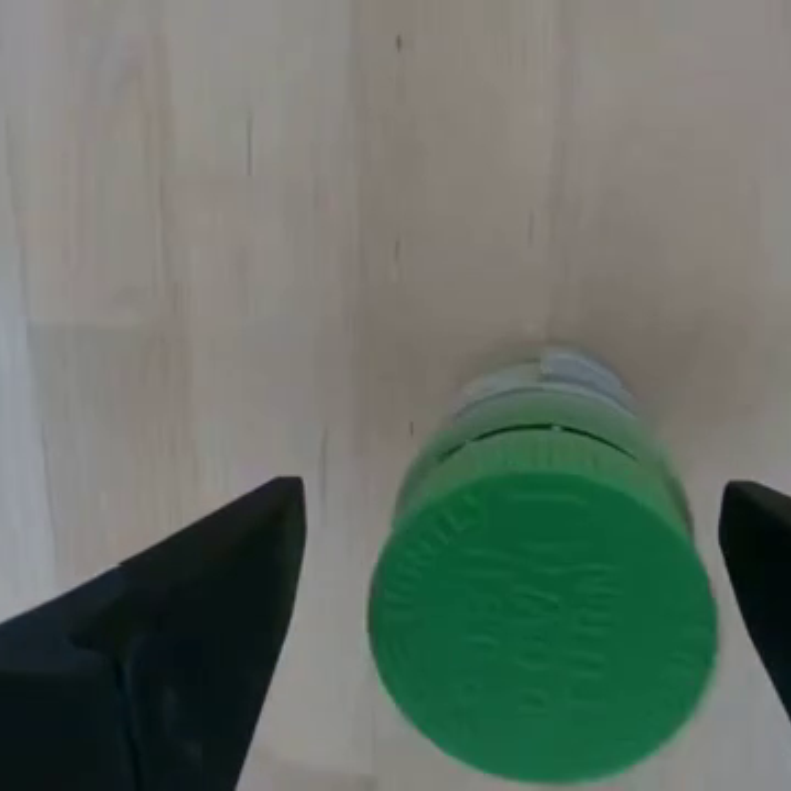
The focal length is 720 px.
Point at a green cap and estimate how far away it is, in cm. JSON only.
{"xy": [543, 611], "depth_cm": 8.7}
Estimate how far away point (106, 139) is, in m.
0.180
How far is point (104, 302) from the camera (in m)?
0.189
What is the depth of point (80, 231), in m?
0.186
